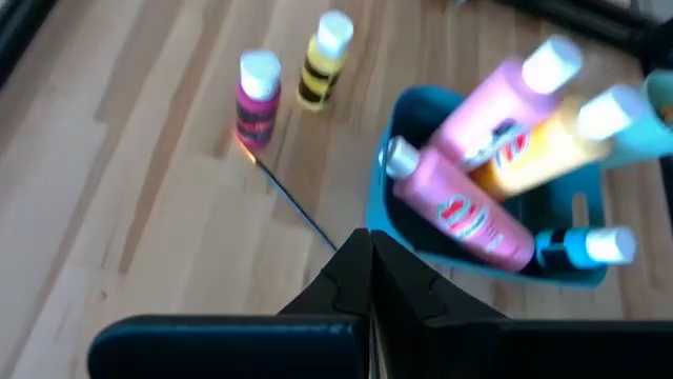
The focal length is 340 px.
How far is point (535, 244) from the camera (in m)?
0.304
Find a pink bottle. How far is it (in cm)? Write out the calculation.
Location: (510, 103)
Edges: (487, 78), (533, 125)
Span in the image = sqrt((533 - 487)^2 + (125 - 78)^2) = 66 px
Physical span: about 4.7 cm
Distance = focal length * physical span / span in the image = 340 * 4.7 / 66 = 24.2 cm
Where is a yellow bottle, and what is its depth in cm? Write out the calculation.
Location: (569, 142)
Edges: (544, 121), (579, 167)
Span in the image = sqrt((579 - 544)^2 + (167 - 121)^2) = 58 px
Physical span: about 4.1 cm
Distance = focal length * physical span / span in the image = 340 * 4.1 / 58 = 24.0 cm
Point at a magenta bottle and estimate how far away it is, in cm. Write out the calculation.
Location: (258, 93)
Edges: (236, 98), (278, 100)
Span in the image = sqrt((278 - 236)^2 + (100 - 98)^2) = 42 px
Physical span: about 3.1 cm
Distance = focal length * physical span / span in the image = 340 * 3.1 / 42 = 25.1 cm
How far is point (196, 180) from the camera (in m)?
0.293
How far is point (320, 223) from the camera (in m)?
0.310
